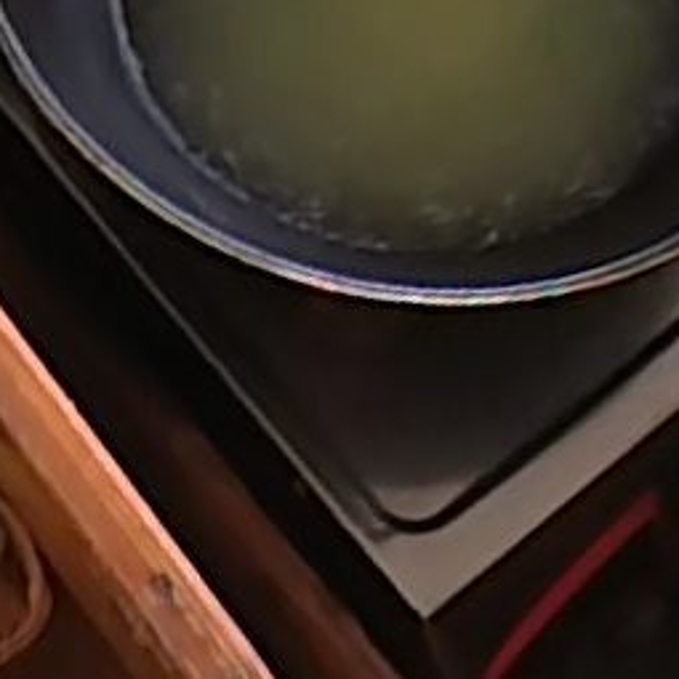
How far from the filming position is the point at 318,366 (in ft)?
2.101

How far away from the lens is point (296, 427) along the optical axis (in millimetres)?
625

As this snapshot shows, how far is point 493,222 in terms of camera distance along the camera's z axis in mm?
605

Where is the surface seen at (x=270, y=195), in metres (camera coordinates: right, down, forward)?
(-0.025, -0.053, 0.601)

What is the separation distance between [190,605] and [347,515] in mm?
220

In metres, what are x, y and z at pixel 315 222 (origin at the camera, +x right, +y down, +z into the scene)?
(-0.009, -0.042, 0.596)

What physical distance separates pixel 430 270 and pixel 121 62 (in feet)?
0.456

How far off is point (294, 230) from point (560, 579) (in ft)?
0.609

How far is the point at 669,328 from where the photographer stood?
664 mm

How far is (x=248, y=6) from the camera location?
63.4cm

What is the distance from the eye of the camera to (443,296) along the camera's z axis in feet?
1.730

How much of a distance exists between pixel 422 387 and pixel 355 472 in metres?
0.050

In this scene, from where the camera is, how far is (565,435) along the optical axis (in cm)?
64.9

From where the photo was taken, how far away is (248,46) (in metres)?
0.627

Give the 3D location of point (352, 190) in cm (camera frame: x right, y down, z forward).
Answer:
(0.5, -5.5, 60.7)

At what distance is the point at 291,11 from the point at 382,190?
3.33 inches

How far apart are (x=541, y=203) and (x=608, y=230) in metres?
0.027

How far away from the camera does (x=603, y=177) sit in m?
0.610
